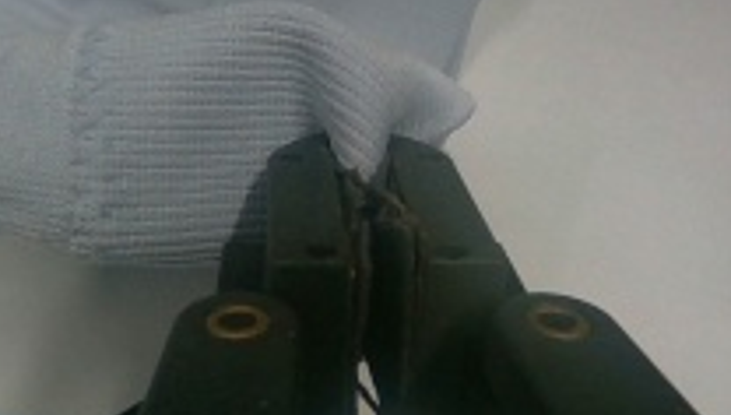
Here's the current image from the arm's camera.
the depth at the spot at <416, 12>? Answer in a sentence.
From the viewpoint of this photo, the spot at <416, 12> is 18.6 cm away.

How far away from the viewer does the spot at <718, 128> sit? Answer in a sentence.
In this image, the depth of the spot at <718, 128> is roughly 19.0 cm.

The spot at <718, 406> to the spot at <416, 12>, how far? Answer in a sentence.
Measured point to point, the spot at <718, 406> and the spot at <416, 12> are 11.0 cm apart.

From this vantage point, how far off is the spot at <718, 406>? Answer in a sentence.
Measured from the camera, the spot at <718, 406> is 17.4 cm away.

What distance separates the spot at <405, 33> from the camera? Answer in a sentence.
The camera is separated from the spot at <405, 33> by 18.6 cm.

